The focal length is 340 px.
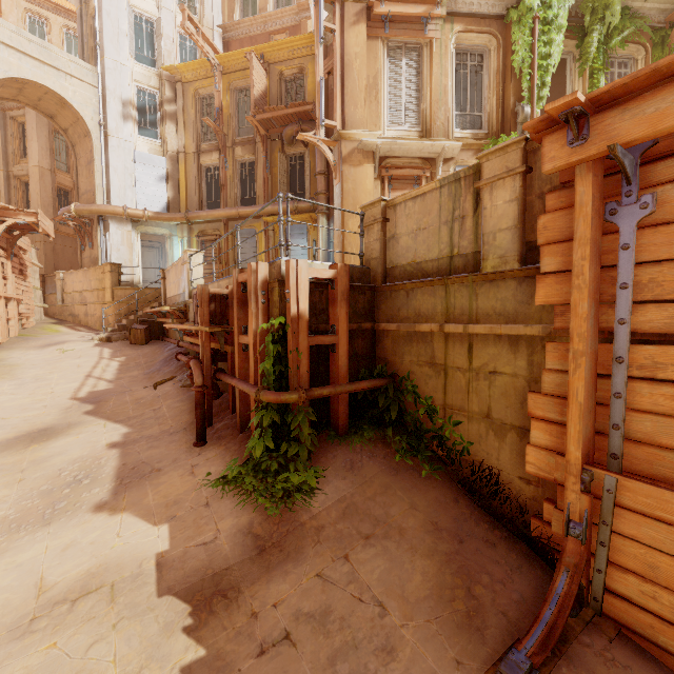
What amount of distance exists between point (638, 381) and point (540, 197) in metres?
2.18

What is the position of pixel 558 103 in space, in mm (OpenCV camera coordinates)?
(1806, -1901, 2746)

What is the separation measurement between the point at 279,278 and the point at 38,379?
851 centimetres

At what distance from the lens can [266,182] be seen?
17750mm

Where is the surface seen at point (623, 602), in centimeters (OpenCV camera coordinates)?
(250, 232, 294)

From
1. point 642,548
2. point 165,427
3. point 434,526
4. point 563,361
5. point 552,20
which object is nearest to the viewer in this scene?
point 642,548

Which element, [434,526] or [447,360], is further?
[447,360]

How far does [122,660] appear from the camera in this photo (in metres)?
2.68

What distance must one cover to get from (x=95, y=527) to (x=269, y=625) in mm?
2564

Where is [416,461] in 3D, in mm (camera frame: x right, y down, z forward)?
(1158, 1817, 4906)

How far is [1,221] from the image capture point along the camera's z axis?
1290 centimetres

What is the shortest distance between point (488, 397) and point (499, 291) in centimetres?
136

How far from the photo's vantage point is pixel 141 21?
60.4ft

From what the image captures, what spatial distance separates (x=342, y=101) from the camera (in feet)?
34.0

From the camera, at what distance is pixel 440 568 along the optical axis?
3455mm

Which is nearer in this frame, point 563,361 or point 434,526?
point 563,361

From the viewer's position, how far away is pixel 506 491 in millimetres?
4207

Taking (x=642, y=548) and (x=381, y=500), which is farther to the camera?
(x=381, y=500)

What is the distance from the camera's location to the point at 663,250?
9.30 ft

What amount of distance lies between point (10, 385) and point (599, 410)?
1214 centimetres

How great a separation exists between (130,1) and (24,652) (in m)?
26.7

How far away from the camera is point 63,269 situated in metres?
23.8

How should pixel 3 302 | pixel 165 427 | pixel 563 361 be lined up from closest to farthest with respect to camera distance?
pixel 563 361 → pixel 165 427 → pixel 3 302
